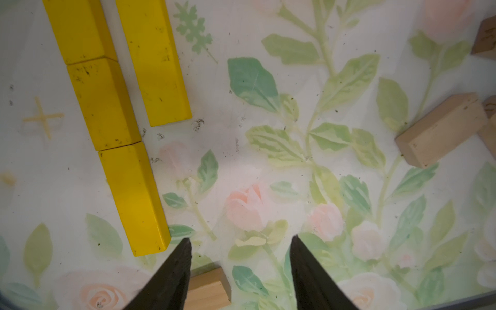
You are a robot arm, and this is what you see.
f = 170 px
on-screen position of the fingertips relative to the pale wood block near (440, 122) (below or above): below
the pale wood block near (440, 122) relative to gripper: right 160 mm, up 43 mm, forward 72 mm
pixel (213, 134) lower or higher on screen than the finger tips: higher
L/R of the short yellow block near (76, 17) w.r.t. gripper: left
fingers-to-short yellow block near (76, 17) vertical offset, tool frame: up 110 mm
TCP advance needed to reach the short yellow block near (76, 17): 79 mm
